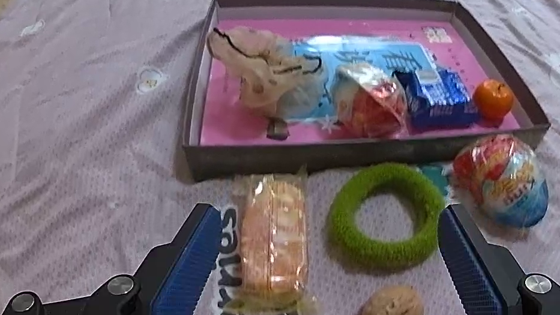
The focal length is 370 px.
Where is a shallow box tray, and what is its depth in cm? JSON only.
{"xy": [356, 156], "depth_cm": 26.1}
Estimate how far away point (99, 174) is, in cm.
23.5
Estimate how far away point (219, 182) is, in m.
0.252
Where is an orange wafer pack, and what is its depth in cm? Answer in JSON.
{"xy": [273, 234], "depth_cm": 20.4}
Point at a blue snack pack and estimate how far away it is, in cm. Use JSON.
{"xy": [438, 96], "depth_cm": 30.3}
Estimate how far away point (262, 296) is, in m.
0.181
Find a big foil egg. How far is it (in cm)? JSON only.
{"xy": [509, 188], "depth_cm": 22.2}
